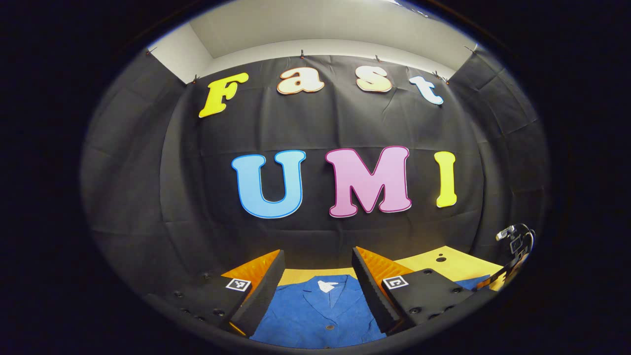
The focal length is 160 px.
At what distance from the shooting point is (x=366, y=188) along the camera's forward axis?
61.2cm

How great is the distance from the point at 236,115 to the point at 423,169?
928 mm

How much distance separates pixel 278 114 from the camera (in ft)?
2.086

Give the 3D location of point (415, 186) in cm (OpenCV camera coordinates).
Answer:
(43.0, 2.6, 58.9)

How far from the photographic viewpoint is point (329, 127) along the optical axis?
2.062 feet

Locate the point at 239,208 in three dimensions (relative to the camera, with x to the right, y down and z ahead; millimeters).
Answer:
(-360, 146, 666)

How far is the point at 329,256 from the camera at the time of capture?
659 millimetres

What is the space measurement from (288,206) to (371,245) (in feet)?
1.398

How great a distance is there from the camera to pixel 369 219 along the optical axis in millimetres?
629

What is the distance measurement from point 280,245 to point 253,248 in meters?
0.156

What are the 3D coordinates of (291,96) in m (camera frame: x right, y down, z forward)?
(-0.117, -0.443, 0.627)

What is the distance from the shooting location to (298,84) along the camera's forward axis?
63.2cm

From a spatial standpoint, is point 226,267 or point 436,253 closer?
point 436,253

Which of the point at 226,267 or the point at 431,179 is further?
the point at 226,267

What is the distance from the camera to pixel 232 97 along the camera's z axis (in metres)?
0.639

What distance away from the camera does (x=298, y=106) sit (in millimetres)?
629

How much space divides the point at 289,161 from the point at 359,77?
581 mm

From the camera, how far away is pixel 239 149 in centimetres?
65.2

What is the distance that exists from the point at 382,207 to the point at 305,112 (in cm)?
56.6

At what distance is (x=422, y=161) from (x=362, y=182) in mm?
308
